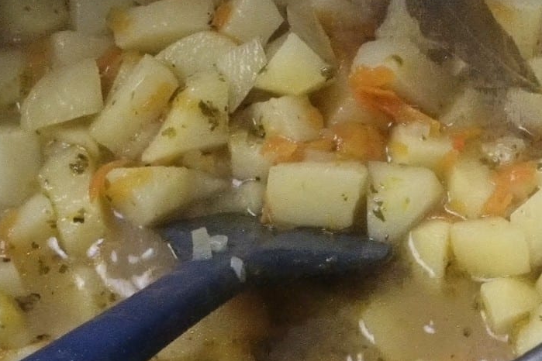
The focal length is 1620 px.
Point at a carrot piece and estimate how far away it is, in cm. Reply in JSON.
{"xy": [385, 97], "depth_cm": 41.3}
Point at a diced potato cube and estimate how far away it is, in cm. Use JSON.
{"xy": [157, 191], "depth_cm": 39.5}
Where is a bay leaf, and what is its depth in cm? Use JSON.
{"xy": [471, 36], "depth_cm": 42.1}
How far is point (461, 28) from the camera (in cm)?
41.9
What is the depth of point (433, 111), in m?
0.418
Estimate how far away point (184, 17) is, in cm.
42.4
